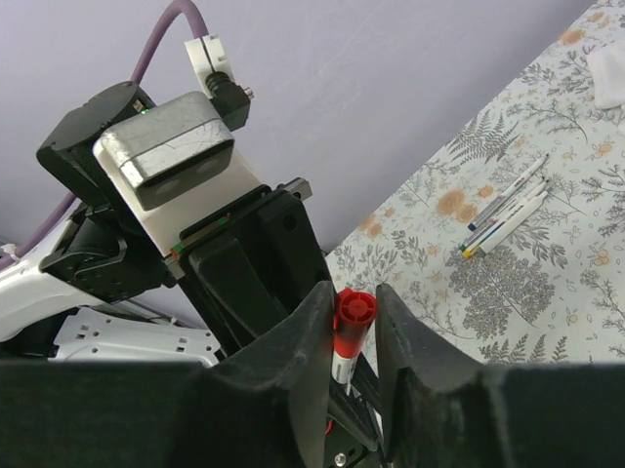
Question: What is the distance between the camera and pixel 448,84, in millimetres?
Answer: Looks like 665 millimetres.

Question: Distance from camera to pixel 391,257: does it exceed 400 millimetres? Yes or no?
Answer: yes

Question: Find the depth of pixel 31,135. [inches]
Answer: The depth is 24.3 inches.

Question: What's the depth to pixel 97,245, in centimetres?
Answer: Depth: 29.7 centimetres.

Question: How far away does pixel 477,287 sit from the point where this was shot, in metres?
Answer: 0.477 metres, roughly.

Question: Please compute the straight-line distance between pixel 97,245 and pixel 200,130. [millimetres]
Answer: About 174 millimetres apart.

